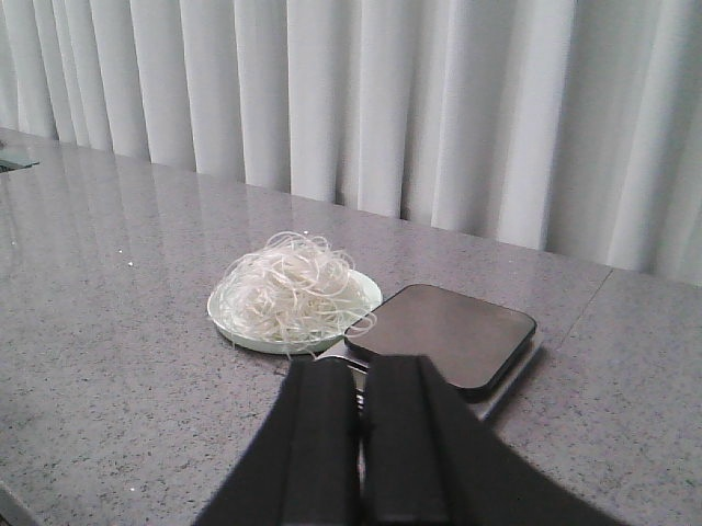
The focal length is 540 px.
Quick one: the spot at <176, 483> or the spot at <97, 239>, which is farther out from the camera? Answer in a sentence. It would be the spot at <97, 239>.
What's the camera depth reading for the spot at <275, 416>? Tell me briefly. 8.7cm or so.
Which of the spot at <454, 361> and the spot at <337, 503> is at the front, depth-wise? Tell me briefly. the spot at <337, 503>
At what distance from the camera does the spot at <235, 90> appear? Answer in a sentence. That's 107.9cm.
